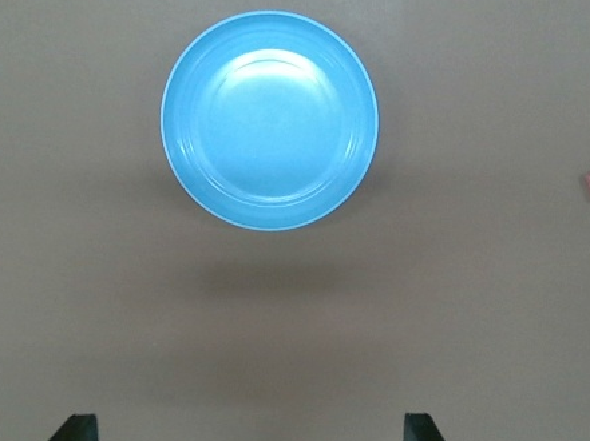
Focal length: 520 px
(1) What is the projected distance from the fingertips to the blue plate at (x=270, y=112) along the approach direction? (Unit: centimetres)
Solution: 33.7
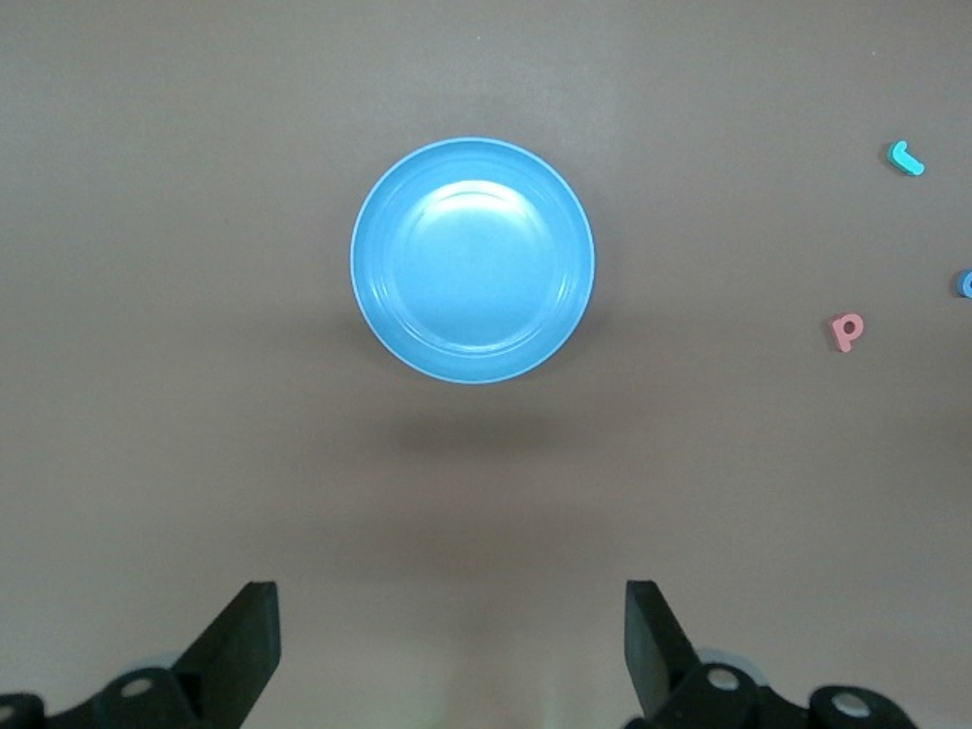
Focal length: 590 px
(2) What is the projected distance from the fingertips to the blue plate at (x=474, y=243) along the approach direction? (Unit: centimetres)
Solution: 34.1
